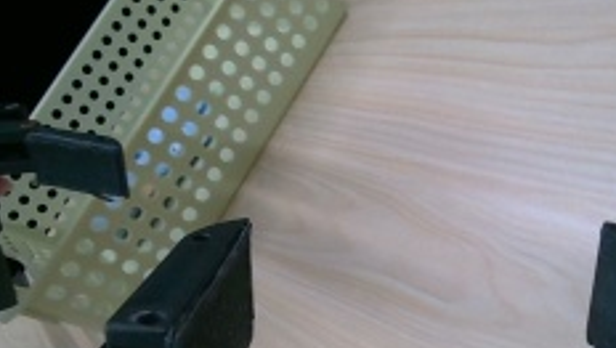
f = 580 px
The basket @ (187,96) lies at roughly 35.8 cm from the camera.
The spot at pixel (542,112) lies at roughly 25.6 cm from the camera.
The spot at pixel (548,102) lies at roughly 25.6 cm from the camera.
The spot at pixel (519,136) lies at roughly 25.8 cm from the camera.
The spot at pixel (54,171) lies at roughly 24.6 cm from the camera.
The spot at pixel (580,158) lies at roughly 23.1 cm from the camera.
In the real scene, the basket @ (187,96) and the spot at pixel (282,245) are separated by 10.7 cm, point to point.
